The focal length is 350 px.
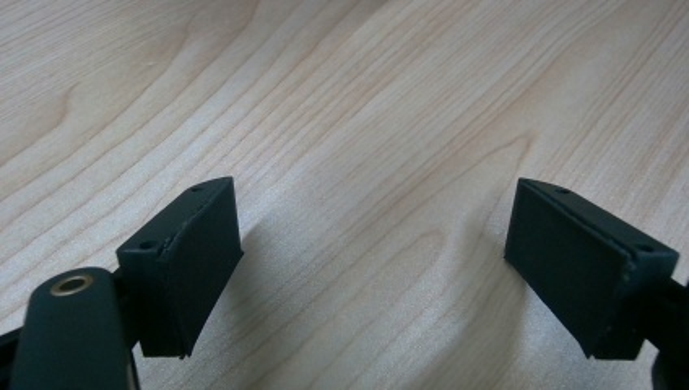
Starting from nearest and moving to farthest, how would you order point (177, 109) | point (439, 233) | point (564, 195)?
point (564, 195) < point (439, 233) < point (177, 109)

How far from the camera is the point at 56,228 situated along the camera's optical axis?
0.107 metres

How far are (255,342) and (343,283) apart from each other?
0.091ft

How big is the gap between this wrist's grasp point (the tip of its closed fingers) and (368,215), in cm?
0.6

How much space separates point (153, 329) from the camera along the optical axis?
0.063 m

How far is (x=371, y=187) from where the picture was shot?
4.42 inches

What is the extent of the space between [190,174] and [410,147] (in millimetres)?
73

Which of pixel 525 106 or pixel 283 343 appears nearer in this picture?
pixel 283 343

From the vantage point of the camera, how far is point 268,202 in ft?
0.362

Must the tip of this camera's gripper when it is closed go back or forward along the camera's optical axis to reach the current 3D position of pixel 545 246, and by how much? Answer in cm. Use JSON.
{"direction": "back", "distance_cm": 3.2}

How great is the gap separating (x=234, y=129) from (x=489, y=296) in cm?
9.7

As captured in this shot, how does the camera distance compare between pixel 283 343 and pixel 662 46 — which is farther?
pixel 662 46

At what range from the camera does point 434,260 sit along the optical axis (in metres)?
0.102

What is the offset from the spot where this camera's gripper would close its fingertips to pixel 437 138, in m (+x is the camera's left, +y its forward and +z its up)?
(-0.022, 0.009, 0.021)

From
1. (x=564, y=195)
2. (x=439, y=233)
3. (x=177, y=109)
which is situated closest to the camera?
(x=564, y=195)

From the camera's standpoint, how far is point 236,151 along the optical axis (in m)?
0.118

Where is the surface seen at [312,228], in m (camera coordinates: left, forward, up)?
(0.010, 0.106, -0.010)

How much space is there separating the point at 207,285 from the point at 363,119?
0.076m

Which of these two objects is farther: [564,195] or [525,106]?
[525,106]

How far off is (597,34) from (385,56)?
0.088 meters

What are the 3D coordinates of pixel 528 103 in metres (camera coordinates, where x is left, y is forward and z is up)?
(-0.067, 0.127, 0.033)

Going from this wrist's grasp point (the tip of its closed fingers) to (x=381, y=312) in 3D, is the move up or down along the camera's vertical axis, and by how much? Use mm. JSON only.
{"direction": "down", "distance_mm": 30}

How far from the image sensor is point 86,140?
0.121 m

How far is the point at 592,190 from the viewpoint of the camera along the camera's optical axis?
112 millimetres

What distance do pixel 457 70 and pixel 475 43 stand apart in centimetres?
1.7

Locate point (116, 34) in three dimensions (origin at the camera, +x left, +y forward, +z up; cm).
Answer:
(9.3, 14.3, 6.5)

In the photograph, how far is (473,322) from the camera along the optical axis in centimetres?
9.4
